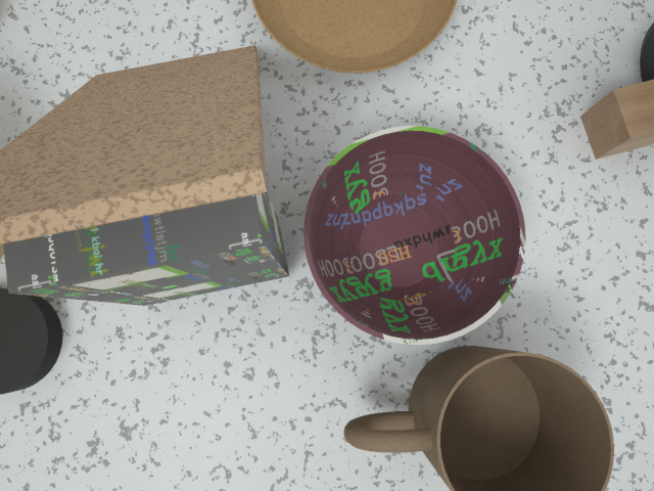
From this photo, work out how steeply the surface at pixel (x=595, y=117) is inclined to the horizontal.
about 90 deg

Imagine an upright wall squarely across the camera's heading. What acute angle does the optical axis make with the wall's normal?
about 82 deg

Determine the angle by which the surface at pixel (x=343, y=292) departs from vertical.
about 29 deg

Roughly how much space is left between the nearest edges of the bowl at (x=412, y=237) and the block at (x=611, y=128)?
about 0.08 meters

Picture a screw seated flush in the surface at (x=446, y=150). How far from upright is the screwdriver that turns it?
about 78 deg

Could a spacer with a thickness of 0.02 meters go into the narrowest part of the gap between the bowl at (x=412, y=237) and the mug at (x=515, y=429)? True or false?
false

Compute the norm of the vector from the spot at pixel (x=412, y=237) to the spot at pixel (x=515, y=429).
about 0.13 meters

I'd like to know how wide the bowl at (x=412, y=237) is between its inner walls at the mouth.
about 0.11 meters

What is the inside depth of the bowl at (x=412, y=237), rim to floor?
about 0.06 meters

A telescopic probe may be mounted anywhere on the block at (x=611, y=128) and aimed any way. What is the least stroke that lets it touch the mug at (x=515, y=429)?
about 0.14 meters

